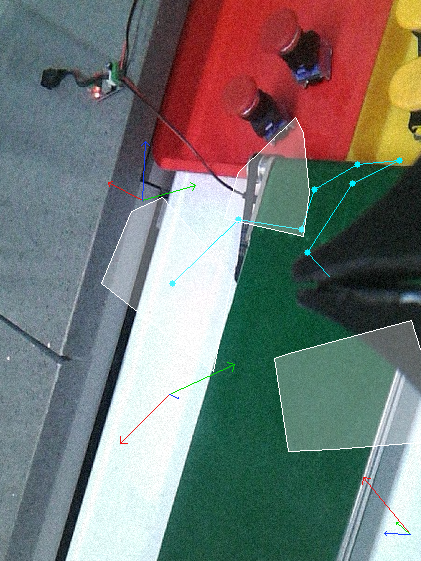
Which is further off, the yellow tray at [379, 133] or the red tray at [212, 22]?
red tray

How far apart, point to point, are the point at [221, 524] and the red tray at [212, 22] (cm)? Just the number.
53.3

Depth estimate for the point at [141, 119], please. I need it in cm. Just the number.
51.2

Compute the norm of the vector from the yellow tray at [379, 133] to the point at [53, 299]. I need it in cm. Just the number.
38.6

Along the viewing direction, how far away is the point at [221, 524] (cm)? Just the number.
37.6

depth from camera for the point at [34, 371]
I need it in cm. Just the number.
54.3

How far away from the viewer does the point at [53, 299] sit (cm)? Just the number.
53.9

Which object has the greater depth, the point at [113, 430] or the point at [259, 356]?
point at [113, 430]

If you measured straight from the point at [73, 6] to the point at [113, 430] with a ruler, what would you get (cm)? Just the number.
55.3

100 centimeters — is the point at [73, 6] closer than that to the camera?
yes

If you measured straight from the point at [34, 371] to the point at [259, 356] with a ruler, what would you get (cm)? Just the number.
30.1

